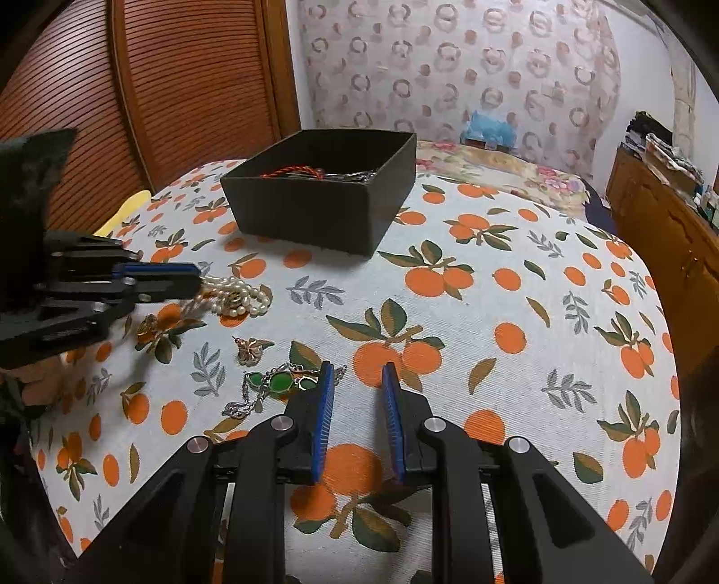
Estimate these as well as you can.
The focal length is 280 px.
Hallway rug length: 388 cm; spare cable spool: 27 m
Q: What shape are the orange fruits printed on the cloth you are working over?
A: They are round.
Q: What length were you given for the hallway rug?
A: 388 cm
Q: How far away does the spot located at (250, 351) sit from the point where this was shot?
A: 14.4cm.
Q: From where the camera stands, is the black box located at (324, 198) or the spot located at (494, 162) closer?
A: The black box.
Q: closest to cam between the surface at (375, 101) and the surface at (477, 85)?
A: The surface at (477, 85).
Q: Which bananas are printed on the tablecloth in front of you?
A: None; the printed fruits are orange and round.
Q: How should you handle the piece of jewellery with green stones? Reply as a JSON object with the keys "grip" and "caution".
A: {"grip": "close gently on a sturdy part and lift slowly", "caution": "avoid pulling the chain or scratching the stones"}
